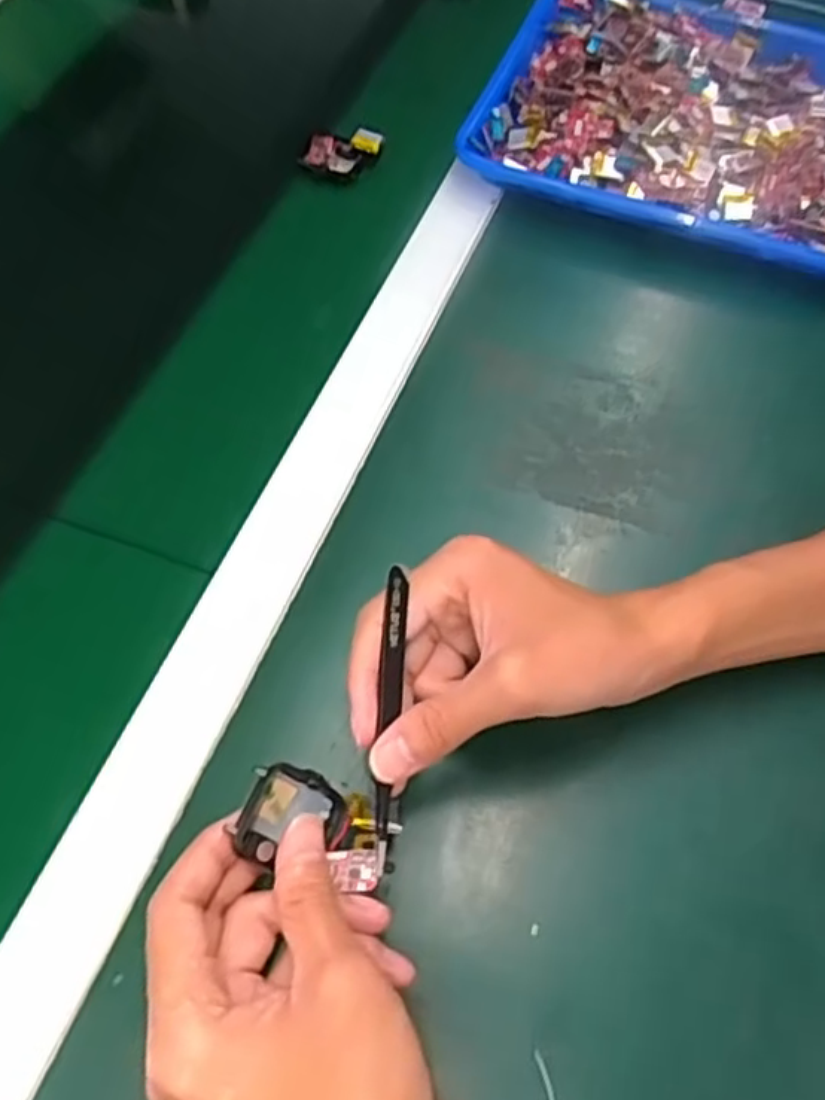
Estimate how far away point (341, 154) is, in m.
0.583
